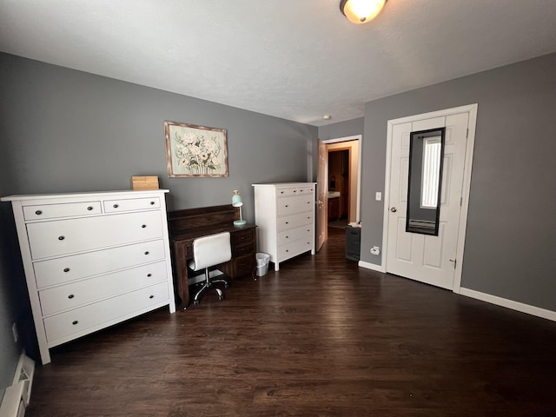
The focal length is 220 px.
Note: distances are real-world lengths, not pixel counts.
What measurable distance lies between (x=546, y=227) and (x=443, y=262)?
0.96 m

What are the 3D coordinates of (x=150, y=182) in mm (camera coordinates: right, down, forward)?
(-1368, -275, 2371)

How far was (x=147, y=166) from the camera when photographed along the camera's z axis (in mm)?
2549

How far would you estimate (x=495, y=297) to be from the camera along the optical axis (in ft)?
7.98

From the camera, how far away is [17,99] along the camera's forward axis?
1.86 metres

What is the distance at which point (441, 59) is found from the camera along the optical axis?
205 cm

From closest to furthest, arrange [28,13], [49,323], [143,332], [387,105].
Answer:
1. [28,13]
2. [49,323]
3. [143,332]
4. [387,105]

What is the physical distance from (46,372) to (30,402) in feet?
0.91

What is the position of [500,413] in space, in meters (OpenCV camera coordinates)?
(1.32, 1.22, 1.31)

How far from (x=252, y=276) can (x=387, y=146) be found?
2.65 m

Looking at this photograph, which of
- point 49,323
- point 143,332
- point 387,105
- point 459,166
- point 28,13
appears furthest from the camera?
point 387,105

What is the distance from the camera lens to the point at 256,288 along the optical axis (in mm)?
2916

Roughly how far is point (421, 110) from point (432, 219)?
137 centimetres

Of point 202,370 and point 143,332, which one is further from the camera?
point 143,332

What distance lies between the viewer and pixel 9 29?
5.04 feet

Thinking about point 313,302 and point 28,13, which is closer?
point 28,13

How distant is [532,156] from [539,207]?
50cm

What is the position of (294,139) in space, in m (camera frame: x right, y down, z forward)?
(0.33, -1.33, 4.25)

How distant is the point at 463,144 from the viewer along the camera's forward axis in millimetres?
2502

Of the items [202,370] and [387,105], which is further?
[387,105]

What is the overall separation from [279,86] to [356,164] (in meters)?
4.08

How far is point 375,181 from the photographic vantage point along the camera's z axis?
3.25m

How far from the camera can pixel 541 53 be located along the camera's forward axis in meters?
1.99
